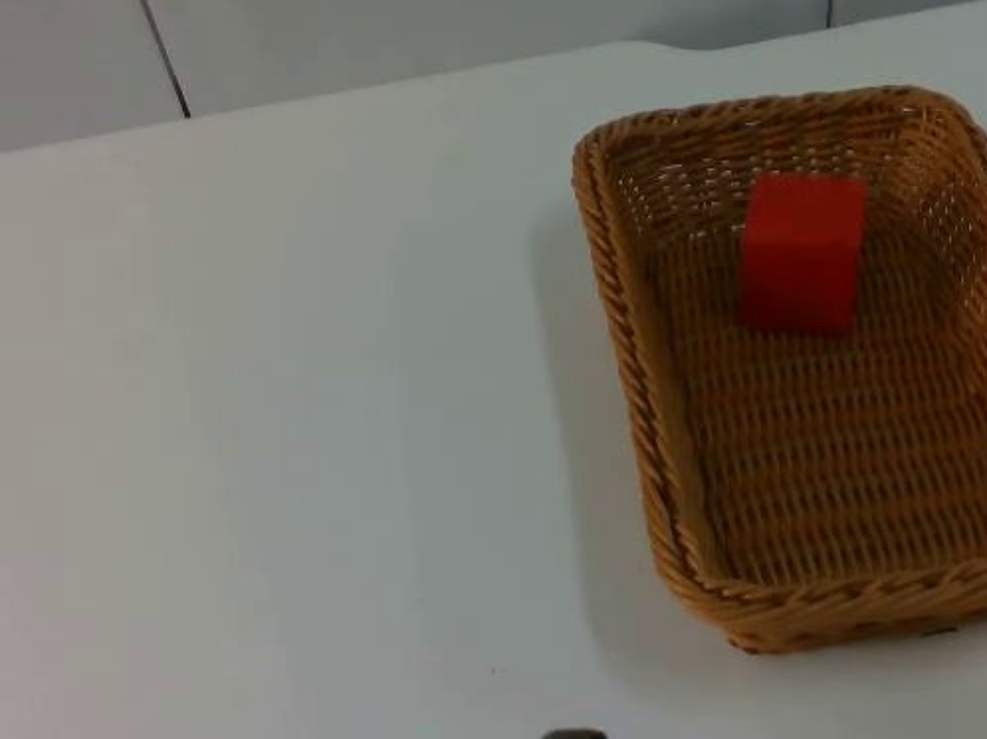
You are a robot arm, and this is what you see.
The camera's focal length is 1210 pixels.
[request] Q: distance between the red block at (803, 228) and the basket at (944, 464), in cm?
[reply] 11.6 cm
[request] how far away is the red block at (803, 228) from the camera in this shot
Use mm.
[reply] 518 mm
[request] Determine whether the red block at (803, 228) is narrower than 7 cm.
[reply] Yep
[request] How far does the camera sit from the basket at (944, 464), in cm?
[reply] 50.0 cm
